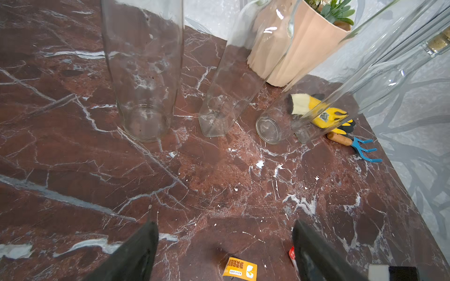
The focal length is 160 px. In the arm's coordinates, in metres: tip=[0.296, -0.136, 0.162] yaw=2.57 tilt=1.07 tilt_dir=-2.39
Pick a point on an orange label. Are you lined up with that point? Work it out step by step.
Orange label: at (239, 268)
Where the gripper would land if lowered straight down: (179, 236)
Offset right in the image ≈ 0.090 m
Offset up in the image ≈ -0.037 m
Image right, in the arm's axes = (cos(yaw), sin(yaw)) = (cos(2.57), sin(2.57)) = (-0.841, 0.541)
Image up, in the arm's axes = (-sin(yaw), cos(yaw)) = (-0.541, -0.841)
Move = offset right · image right + offset up · image up = 0.090 · (-0.841, 0.541) + (-0.037) · (-0.541, -0.841) = (-0.056, 0.080) m
Goal = tip + move = (0.296, -0.136) + (-0.056, 0.080) = (0.240, -0.056) m
Length of the move = √((-0.056)² + 0.080²) = 0.098 m
Lined up (within 0.02 m)? 0.098 ≥ 0.02, so no
